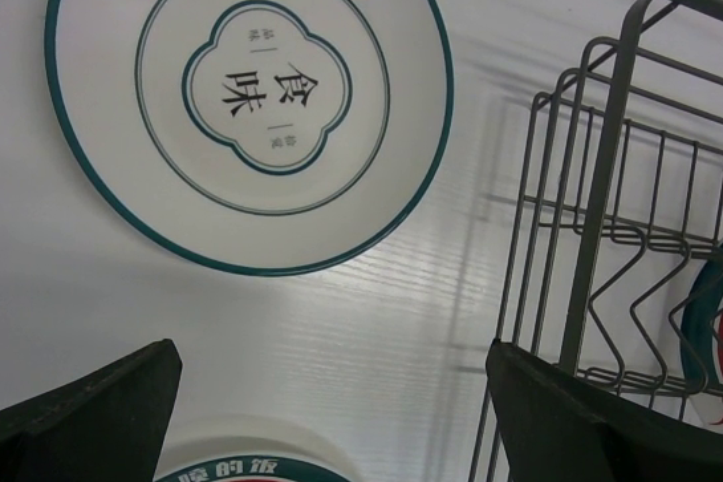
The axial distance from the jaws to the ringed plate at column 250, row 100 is 16.7 centimetres.
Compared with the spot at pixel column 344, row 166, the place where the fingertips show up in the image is lower.
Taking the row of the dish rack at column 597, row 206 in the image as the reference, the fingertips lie below it.
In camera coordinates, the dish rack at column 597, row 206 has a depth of 21.9 centimetres.
